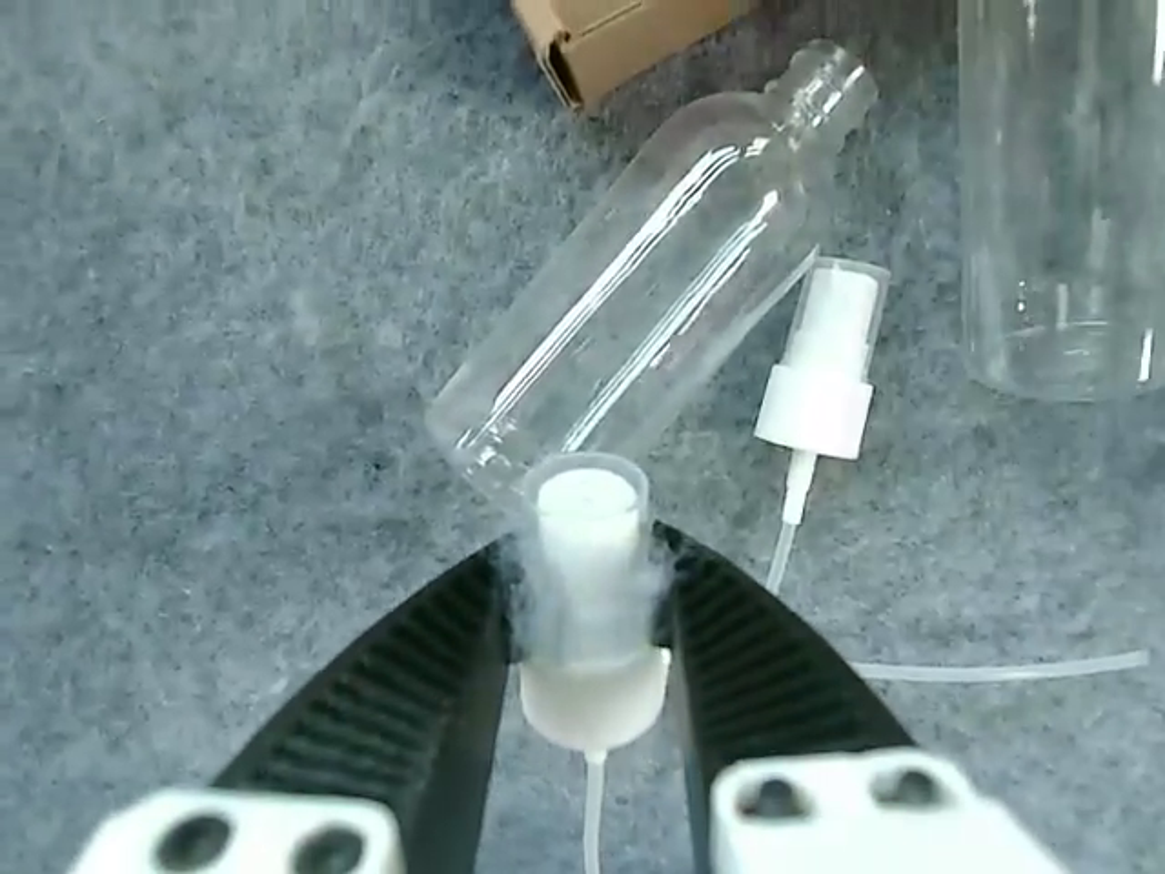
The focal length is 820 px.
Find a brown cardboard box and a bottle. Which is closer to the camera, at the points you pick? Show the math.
Brown cardboard box: pixel (592, 44), depth ≈ 15.4 cm
Bottle: pixel (705, 232), depth ≈ 18.7 cm
Compare the depths: 15.4 < 18.7
Closer: brown cardboard box
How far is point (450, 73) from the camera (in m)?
0.19
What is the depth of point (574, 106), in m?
0.18
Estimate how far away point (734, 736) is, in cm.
8.7
